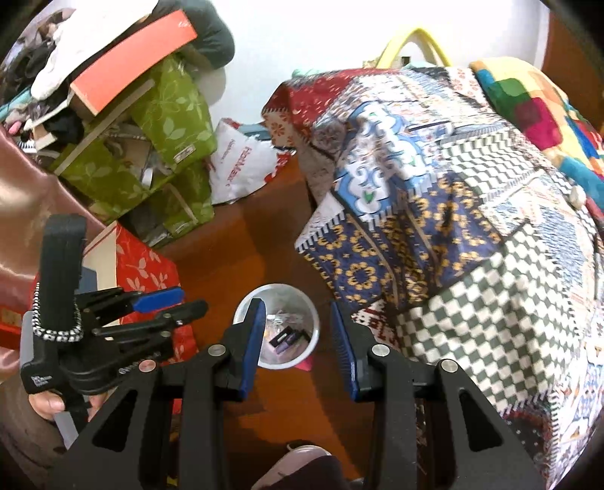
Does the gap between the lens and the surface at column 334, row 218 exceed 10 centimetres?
Yes.
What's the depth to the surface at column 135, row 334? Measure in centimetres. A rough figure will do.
Roughly 12 centimetres.
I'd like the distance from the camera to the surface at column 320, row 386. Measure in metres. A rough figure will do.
0.56 metres from the camera.
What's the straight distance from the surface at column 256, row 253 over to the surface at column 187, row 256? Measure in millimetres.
Looks like 285 millimetres.
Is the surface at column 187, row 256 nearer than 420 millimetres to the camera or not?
No.
